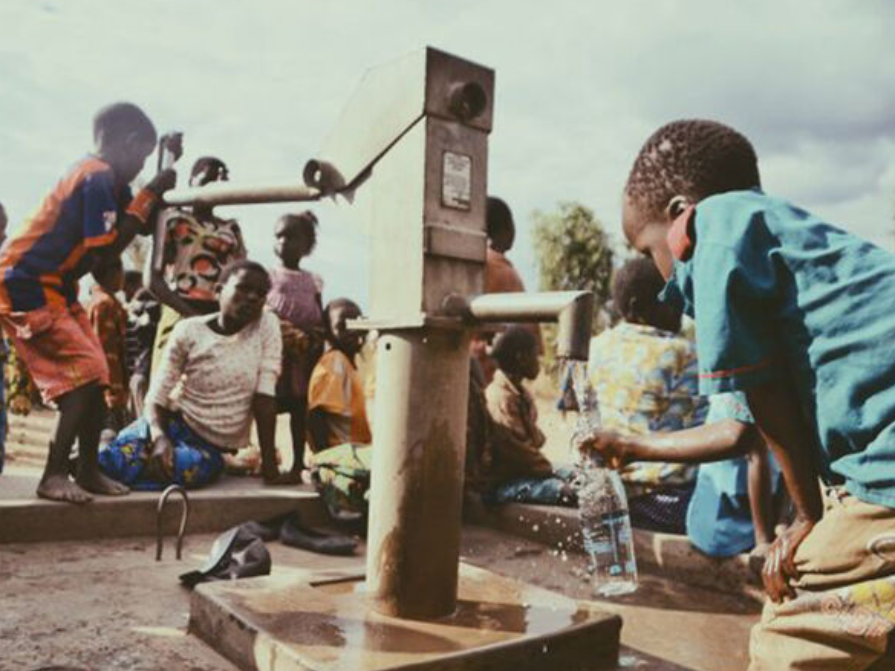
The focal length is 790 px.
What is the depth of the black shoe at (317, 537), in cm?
368.8
